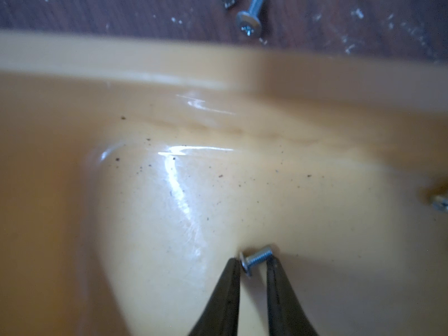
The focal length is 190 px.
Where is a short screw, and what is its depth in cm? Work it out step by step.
Location: (249, 23)
Edges: (236, 16), (258, 18)
Size in the image = √((258 - 236)² + (18 - 16)²) = 22 px
Actual size ≈ 1.0 cm
Depth = focal length × actual size / size in the image = 190 × 1.0 / 22 = 8.6 cm
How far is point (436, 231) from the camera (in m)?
0.085
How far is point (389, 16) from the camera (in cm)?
7.8
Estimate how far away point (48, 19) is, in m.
0.097
